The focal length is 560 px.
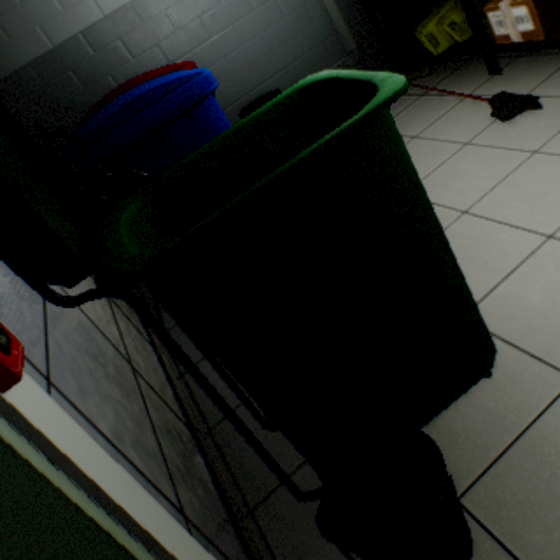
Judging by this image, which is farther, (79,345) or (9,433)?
(79,345)

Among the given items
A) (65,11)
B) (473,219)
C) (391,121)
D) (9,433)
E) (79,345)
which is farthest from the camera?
(65,11)

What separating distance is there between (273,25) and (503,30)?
5.80 feet

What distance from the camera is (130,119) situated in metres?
2.56

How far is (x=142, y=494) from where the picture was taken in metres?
1.18

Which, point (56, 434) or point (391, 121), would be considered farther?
point (391, 121)

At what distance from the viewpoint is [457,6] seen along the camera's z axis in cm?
380

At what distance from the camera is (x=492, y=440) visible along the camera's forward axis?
5.51 ft

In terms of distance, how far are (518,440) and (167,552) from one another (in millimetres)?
1032

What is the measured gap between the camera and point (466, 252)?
7.80 ft

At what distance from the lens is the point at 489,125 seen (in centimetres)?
313

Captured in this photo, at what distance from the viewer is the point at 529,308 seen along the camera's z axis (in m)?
1.96

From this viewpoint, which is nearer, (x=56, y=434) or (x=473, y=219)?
(x=56, y=434)

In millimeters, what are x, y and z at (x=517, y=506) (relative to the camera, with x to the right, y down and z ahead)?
(616, 571, 1508)

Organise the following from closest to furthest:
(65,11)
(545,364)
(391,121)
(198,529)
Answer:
1. (391,121)
2. (198,529)
3. (545,364)
4. (65,11)

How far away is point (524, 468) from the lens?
1568 millimetres

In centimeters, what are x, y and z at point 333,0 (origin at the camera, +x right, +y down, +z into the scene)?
(44, -227, 426)

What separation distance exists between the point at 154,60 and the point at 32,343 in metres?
3.23

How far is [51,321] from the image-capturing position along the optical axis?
1.54 m

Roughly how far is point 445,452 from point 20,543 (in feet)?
3.96

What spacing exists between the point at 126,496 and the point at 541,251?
1738 millimetres

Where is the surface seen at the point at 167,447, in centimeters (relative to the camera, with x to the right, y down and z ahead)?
(-33, 48, 176)

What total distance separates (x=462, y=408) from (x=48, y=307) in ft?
4.21
